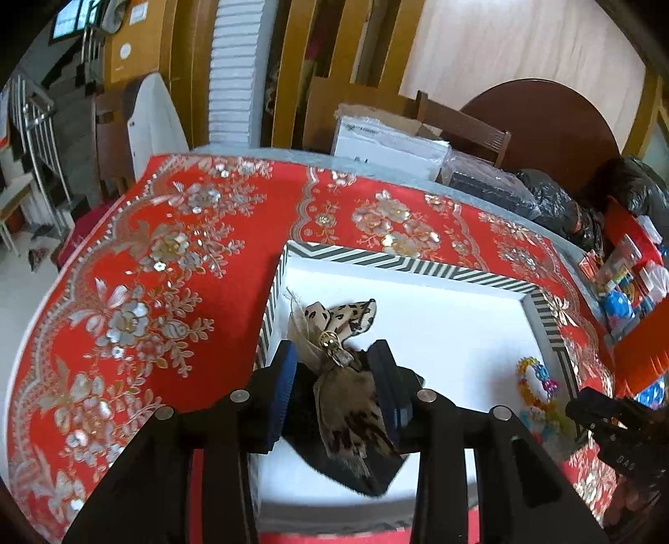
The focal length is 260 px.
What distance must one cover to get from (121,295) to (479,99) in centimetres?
120.5

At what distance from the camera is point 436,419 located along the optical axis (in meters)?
0.063

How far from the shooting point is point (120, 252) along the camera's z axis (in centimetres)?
22.6

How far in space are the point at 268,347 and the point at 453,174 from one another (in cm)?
54.9

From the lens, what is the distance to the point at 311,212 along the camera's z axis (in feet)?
1.082

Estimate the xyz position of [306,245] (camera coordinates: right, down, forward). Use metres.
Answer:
(-0.026, -0.033, 0.231)

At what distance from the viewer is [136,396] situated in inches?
5.59

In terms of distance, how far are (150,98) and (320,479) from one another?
1039mm

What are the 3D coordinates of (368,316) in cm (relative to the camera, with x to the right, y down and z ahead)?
(2.6, 2.7, 19.8)

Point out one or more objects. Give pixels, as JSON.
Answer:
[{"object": "black block", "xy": [364, 465]}, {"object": "bracelet", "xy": [540, 385]}, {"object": "leopard-print bow", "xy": [339, 368]}]

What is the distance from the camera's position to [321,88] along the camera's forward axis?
68.3 cm

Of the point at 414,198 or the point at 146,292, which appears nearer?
the point at 146,292

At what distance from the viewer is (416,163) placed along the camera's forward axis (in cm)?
52.7

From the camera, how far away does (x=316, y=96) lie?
702 millimetres

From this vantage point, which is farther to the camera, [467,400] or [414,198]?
[414,198]

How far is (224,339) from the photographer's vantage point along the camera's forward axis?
19.5 cm

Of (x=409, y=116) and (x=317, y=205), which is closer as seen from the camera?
(x=317, y=205)

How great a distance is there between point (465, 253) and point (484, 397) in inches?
8.47
